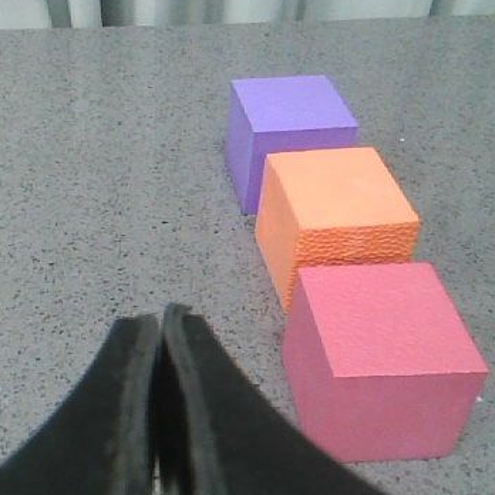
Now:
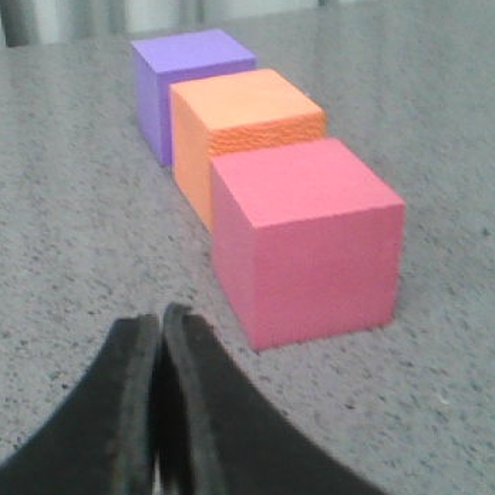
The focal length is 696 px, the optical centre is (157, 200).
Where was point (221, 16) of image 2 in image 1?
[324, 15]
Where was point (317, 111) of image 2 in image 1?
[414, 220]
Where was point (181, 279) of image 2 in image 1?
[249, 361]
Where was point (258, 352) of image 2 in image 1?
hidden
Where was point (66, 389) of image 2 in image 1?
hidden
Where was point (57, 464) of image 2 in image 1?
on the gripper
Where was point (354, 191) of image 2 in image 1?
[438, 344]
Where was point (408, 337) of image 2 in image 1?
[463, 475]
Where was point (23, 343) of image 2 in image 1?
hidden
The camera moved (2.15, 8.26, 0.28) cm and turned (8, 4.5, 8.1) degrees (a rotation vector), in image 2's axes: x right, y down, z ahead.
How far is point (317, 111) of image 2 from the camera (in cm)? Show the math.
Match in image 1: (414, 220)
Lens distortion: small
Without the rotation = (414, 220) rotated by (-8, -4.5, -8.1) degrees = (363, 284)
Disparity in y = 284 - 111 = 173 px
Pixels from centre = 284 - 200 = 84 px
Depth = (focal length * move down - pixels from centre * move ahead) / disparity = (696 * 8.26 - 84 * 0.28) / 173 = (5748.96 - 23.52) / 173 = 5725.44 / 173 = 33.1 cm
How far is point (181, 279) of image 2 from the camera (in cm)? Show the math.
Match in image 1: (249, 361)
Lens distortion: small
Without the rotation = (249, 361) rotated by (-8, -4.5, -8.1) degrees = (226, 454)
Disparity in y = 454 - 279 = 175 px
Pixels from centre = 454 - 200 = 254 px
Depth = (focal length * move down - pixels from centre * move ahead) / disparity = (696 * 8.26 - 254 * 0.28) / 175 = (5748.96 - 71.12) / 175 = 5677.84 / 175 = 32.4 cm
